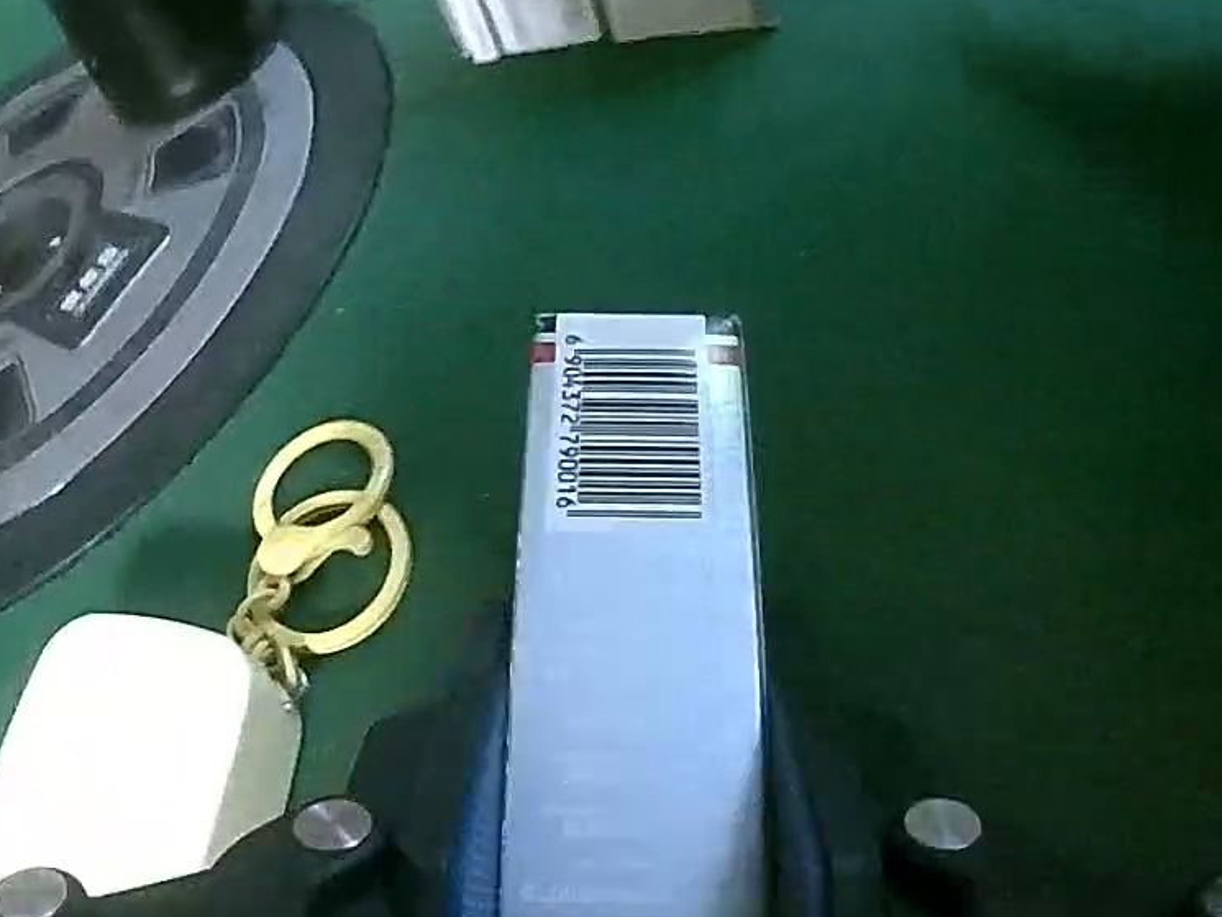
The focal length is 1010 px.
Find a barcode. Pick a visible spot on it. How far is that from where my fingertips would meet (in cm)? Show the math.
Where the fingertips would meet: pixel (622, 649), depth ≈ 13.1 cm
Barcode: pixel (624, 401), depth ≈ 12.2 cm
Ahead = object depth - fingertip depth = 12.2 - 13.1 = -0.9 cm
Right of the fingertips ≈ 0.0 cm
Down from the fingertips ≈ -3.3 cm
Distance = √(ahead² + right² + down²) = √((-0.9)² + 0.0² + (-3.3)²) = 3.4 cm
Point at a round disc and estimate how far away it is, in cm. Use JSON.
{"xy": [77, 289], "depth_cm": 22.2}
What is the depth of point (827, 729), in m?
0.091
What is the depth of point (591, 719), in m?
0.099
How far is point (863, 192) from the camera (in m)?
0.183
